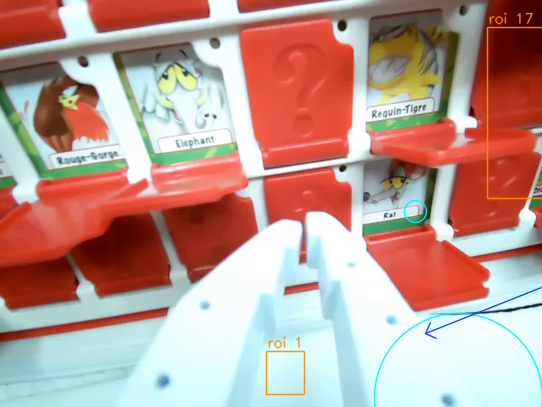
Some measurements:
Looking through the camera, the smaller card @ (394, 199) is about 10.9 cm away.
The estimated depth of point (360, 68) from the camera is 7.9 cm.
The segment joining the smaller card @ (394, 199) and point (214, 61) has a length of 7.8 cm.
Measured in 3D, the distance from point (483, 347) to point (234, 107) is 14.3 cm.
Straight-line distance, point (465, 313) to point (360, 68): 12.1 cm.
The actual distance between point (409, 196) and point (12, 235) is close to 11.8 cm.
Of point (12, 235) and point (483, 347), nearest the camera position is point (12, 235).
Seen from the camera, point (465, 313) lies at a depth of 13.3 cm.
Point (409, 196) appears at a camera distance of 10.9 cm.
